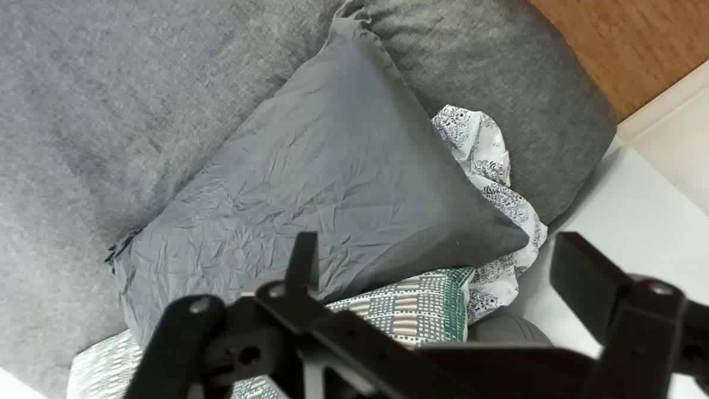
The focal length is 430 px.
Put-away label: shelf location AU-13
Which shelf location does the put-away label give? The label gives shelf location AU-13.
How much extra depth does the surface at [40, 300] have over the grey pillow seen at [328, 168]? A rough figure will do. The surface at [40, 300] is 51 cm farther back.
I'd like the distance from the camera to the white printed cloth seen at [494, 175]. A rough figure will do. Close to 67 cm.
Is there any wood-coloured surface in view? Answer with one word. Yes
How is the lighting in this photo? Bright and fairly even
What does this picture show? Black gripper parts are seen above a wrinkled dark grey pillow, a patterned cushion and a white printed cloth on grey upholstery.
